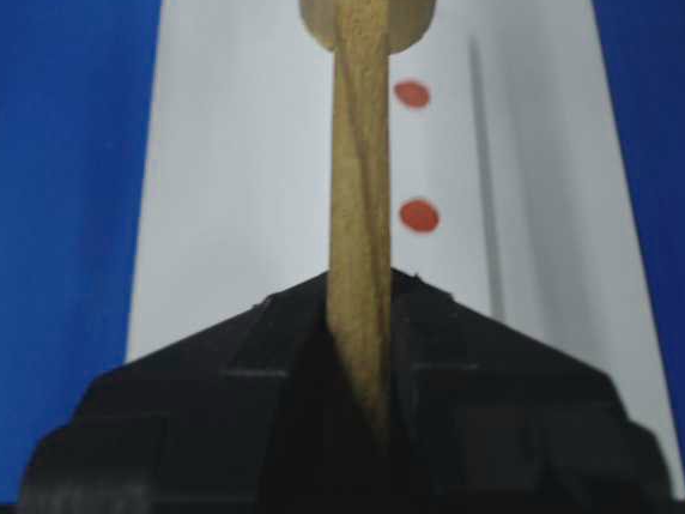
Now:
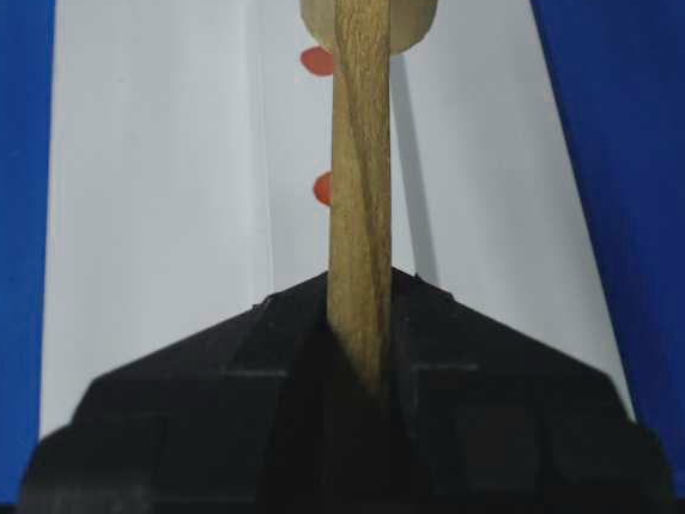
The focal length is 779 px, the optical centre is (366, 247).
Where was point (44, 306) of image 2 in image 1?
[128, 293]
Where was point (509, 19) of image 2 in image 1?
[582, 72]
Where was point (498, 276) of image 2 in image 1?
[558, 315]
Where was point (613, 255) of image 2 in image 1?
[665, 308]
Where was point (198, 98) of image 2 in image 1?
[287, 111]
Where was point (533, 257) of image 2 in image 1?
[592, 300]
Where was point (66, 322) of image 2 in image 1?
[147, 312]
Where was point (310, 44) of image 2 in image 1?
[402, 73]
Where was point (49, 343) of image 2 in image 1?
[130, 330]
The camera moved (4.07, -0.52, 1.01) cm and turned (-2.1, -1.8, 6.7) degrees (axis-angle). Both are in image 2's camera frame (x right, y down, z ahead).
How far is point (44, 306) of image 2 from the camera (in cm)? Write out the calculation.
In image 1: (128, 293)
Lens distortion: small
Corrected for the turn = (128, 293) rotated by (2.1, 1.8, -6.7) degrees = (160, 290)
Disparity in x = 160 - 44 = 116 px
Pixels from centre = 160 - 366 = -206 px
Depth = (focal length × move right - pixels from centre × move ahead) / disparity = (779 × 4.07 - (-206) × 1.01) / 116 = (3170.53 - (-208.06)) / 116 = 3378.59 / 116 = 29.1 cm
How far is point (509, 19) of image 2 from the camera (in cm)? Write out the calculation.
In image 1: (582, 72)
Lens distortion: small
Corrected for the turn = (582, 72) rotated by (2.1, 1.8, -6.7) degrees = (587, 14)
Disparity in x = 587 - 509 = 78 px
Pixels from centre = 587 - 366 = 221 px
Depth = (focal length × move right - pixels from centre × move ahead) / disparity = (779 × 4.07 - 221 × 1.01) / 78 = (3170.53 - 223.21) / 78 = 2947.32 / 78 = 37.8 cm
